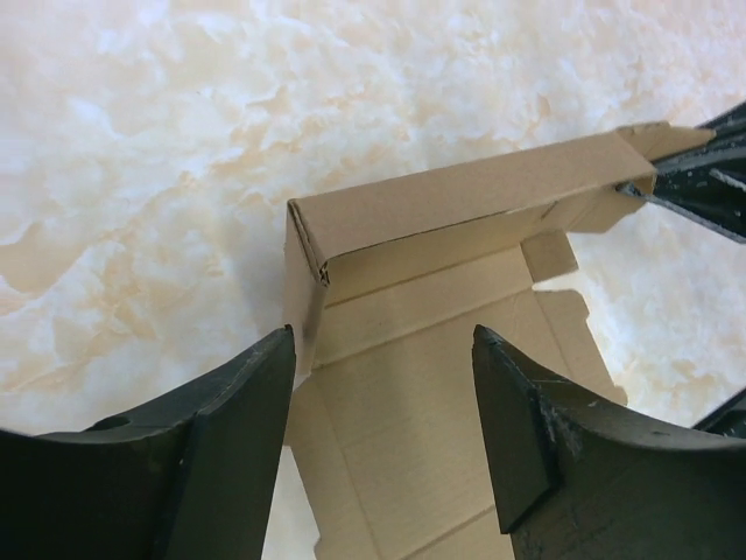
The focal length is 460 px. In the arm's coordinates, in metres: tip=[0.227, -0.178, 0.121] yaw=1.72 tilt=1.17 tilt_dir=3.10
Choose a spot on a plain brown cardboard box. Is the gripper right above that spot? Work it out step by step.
Plain brown cardboard box: pixel (374, 358)
Going straight down, the gripper lands at: (334, 353)
Error right in the picture ≈ 0.017 m
Error up in the picture ≈ -0.002 m
Picture right, in the arm's axes = (cos(yaw), sin(yaw)) = (cos(1.72), sin(1.72)) = (-0.149, 0.989)
Picture up, in the arm's axes = (-sin(yaw), cos(yaw)) = (-0.989, -0.149)
Move = error right · picture right + error up · picture up = 0.017 · (-0.149, 0.989) + (-0.002) · (-0.989, -0.149) = (-0.001, 0.017) m
Target = tip + move = (0.227, -0.178) + (-0.001, 0.017) = (0.226, -0.161) m
Distance to move = √((-0.001)² + 0.017²) = 0.017 m
Lined up (within 0.02 m)? 0.017 < 0.02, so yes
